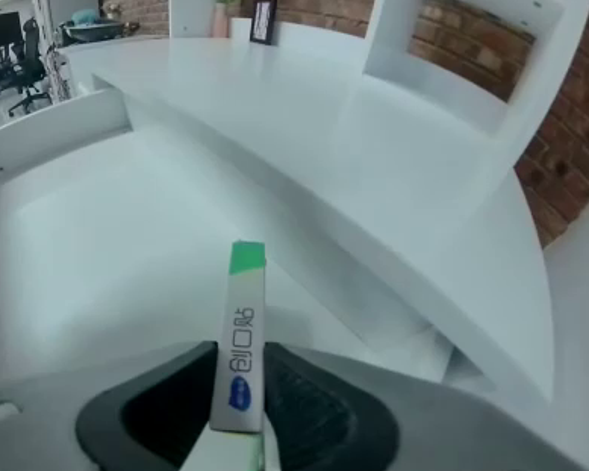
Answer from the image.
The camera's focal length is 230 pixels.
Query: how far away is the box near column 241, row 333 from the camera in this shot
Use centimetres. Number only.
Result: 10.7
Query: what's the real distance the drawer floor near column 91, row 235 to pixel column 132, row 220
Use centimetres. Number only.
Result: 4.5
